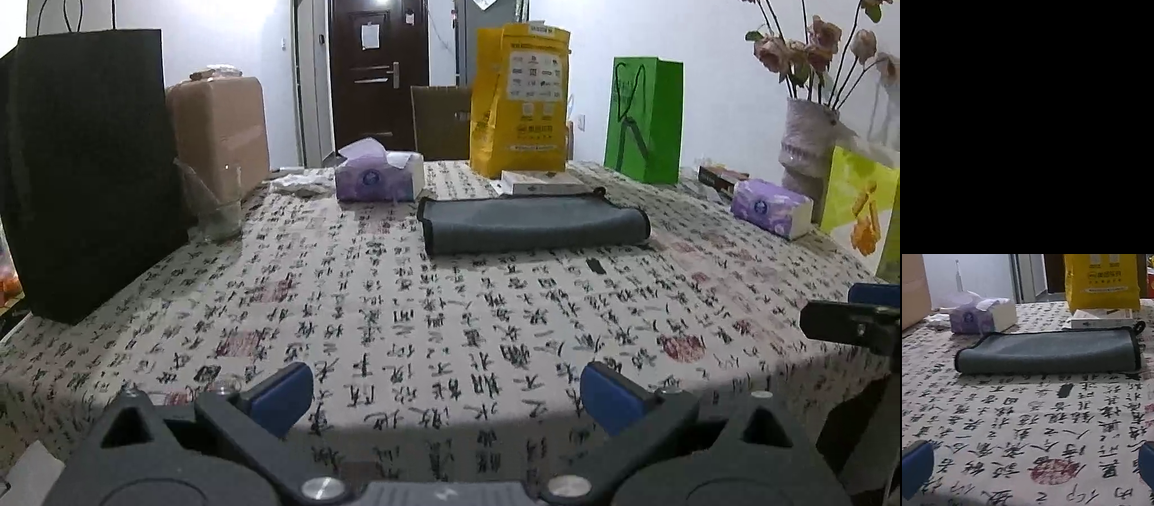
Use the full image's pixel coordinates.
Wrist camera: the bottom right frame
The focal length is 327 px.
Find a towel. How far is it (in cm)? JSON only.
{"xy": [1050, 352], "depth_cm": 51.8}
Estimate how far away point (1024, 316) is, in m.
0.863
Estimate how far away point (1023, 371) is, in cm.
49.8
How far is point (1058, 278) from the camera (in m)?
5.003
